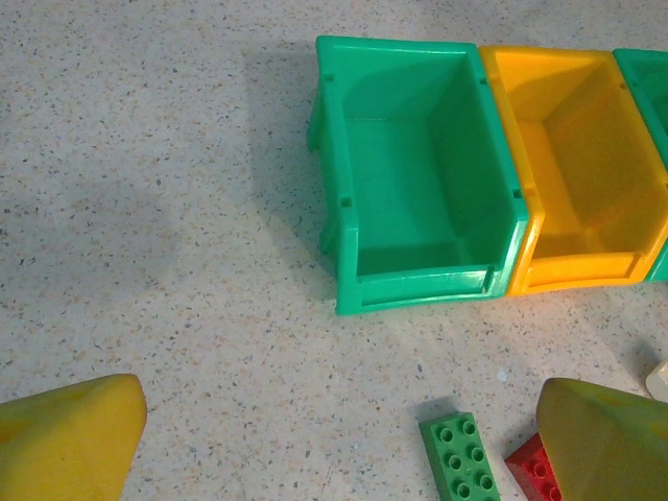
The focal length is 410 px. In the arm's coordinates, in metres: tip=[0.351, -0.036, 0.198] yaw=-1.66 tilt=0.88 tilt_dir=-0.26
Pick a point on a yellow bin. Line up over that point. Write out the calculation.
Yellow bin: pixel (574, 177)
Spot straight below the gripper: (282, 409)
Error right in the picture: about 0.245 m
Error up in the picture: about 0.192 m
Picture right, in the arm's axes = (cos(yaw), sin(yaw)) = (cos(-1.66), sin(-1.66)) = (-0.089, -0.996)
Picture up, in the arm's axes = (-sin(yaw), cos(yaw)) = (0.996, -0.089)
Move = error right * picture right + error up * picture up = 0.245 * (-0.089, -0.996) + 0.192 * (0.996, -0.089) = (0.169, -0.261) m
Target = tip + move = (0.351, -0.036) + (0.169, -0.261) = (0.520, -0.297) m
Length of the move = sqrt(0.169^2 + (-0.261)^2) = 0.311 m
Lined up before the move (within 0.02 m)? 0.311 >= 0.02, so no
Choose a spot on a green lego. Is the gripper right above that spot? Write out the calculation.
Green lego: pixel (459, 459)
Spot straight below the gripper: (282, 409)
Error right in the picture: about 0.110 m
Error up in the picture: about -0.029 m
Picture right, in the arm's axes = (cos(yaw), sin(yaw)) = (cos(-1.66), sin(-1.66)) = (-0.089, -0.996)
Picture up, in the arm's axes = (-sin(yaw), cos(yaw)) = (0.996, -0.089)
Move = error right * picture right + error up * picture up = 0.110 * (-0.089, -0.996) + (-0.029) * (0.996, -0.089) = (-0.039, -0.107) m
Target = tip + move = (0.351, -0.036) + (-0.039, -0.107) = (0.312, -0.143) m
Length of the move = sqrt((-0.039)^2 + (-0.107)^2) = 0.114 m
Lined up (within 0.02 m)? 0.114 >= 0.02, so no
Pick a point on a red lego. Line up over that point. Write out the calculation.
Red lego: pixel (530, 470)
Spot straight below the gripper: (282, 409)
Error right in the picture: about 0.160 m
Error up in the picture: about -0.036 m
Picture right, in the arm's axes = (cos(yaw), sin(yaw)) = (cos(-1.66), sin(-1.66)) = (-0.089, -0.996)
Picture up, in the arm's axes = (-sin(yaw), cos(yaw)) = (0.996, -0.089)
Move = error right * picture right + error up * picture up = 0.160 * (-0.089, -0.996) + (-0.036) * (0.996, -0.089) = (-0.050, -0.156) m
Target = tip + move = (0.351, -0.036) + (-0.050, -0.156) = (0.301, -0.192) m
Length of the move = sqrt((-0.050)^2 + (-0.156)^2) = 0.164 m
Lined up before the move (within 0.02 m)? 0.164 >= 0.02, so no
